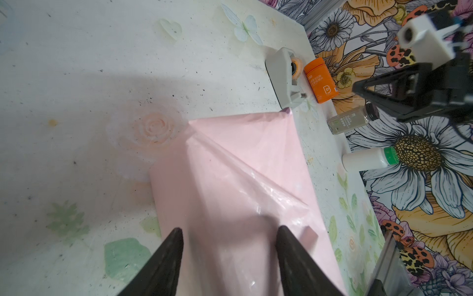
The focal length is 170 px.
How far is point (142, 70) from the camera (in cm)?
21.3
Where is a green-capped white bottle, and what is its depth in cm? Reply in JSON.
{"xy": [368, 158], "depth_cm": 42.4}
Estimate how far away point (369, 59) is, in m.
0.53
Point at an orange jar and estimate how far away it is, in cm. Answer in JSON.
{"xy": [320, 80], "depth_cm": 45.3}
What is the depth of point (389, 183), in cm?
52.7
